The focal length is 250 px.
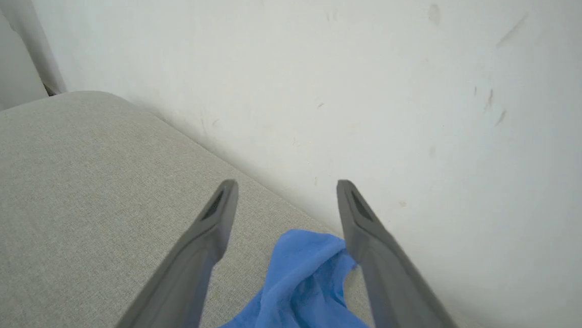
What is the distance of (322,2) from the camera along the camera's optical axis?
26.8 centimetres

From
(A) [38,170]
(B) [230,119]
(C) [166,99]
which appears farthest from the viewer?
(C) [166,99]

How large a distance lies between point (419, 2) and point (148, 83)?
1.687ft

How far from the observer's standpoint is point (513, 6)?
0.194 metres

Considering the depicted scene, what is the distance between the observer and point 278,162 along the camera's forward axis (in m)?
0.435

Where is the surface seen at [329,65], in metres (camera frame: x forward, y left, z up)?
(0.300, -0.047, 0.119)

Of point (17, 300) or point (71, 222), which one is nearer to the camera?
point (17, 300)

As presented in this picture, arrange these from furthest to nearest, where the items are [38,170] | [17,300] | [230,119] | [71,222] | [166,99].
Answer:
[166,99] > [230,119] > [38,170] > [71,222] > [17,300]

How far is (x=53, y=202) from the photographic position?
288 millimetres

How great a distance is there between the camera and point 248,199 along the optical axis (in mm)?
372

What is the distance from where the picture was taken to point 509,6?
0.639ft

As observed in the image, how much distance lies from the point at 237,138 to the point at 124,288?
284mm

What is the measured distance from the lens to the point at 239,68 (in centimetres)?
37.4

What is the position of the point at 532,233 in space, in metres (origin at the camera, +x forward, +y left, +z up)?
(0.278, -0.274, -0.079)

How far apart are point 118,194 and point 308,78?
0.940ft

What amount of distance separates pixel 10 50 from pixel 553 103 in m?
1.398

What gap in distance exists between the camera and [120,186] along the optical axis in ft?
1.078

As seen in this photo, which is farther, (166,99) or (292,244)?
(166,99)

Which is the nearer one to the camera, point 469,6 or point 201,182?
point 469,6

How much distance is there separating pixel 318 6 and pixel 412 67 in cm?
12.3

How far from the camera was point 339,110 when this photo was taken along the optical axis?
0.326 metres

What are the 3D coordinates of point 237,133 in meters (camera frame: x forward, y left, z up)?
(0.454, 0.098, 0.055)

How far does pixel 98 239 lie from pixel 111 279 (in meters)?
0.052
